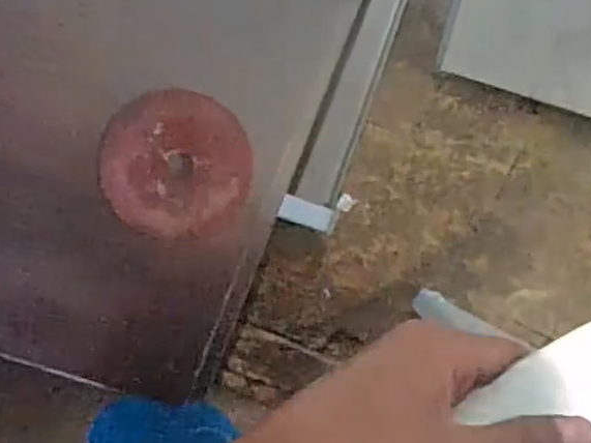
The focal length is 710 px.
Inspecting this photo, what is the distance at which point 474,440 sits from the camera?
0.24m

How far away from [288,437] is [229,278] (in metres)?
0.22

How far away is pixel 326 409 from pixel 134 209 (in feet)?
0.76

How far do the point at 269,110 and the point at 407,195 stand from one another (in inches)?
4.95

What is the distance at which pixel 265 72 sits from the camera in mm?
453

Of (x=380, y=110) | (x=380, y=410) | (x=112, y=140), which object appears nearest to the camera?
(x=380, y=410)

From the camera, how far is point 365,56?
49.6 cm

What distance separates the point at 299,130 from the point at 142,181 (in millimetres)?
104

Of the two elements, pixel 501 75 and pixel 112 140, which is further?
pixel 501 75

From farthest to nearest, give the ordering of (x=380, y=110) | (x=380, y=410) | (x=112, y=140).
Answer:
(x=380, y=110)
(x=112, y=140)
(x=380, y=410)

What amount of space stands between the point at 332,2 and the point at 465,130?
13.9 centimetres

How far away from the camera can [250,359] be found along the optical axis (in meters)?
0.50

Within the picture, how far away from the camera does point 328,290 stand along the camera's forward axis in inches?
19.97

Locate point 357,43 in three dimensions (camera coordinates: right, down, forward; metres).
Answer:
(0.043, -0.123, 0.495)

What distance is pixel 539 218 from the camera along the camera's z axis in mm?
526

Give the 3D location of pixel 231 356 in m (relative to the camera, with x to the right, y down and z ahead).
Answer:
(-0.045, 0.094, 0.495)

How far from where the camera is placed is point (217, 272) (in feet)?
1.49

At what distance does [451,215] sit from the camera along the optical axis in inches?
20.41

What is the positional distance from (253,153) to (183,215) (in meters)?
0.06

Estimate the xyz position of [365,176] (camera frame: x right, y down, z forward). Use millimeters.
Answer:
(50, -32, 504)

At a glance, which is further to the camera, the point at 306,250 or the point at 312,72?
the point at 306,250

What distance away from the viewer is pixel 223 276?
45.4 cm

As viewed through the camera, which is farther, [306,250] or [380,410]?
[306,250]
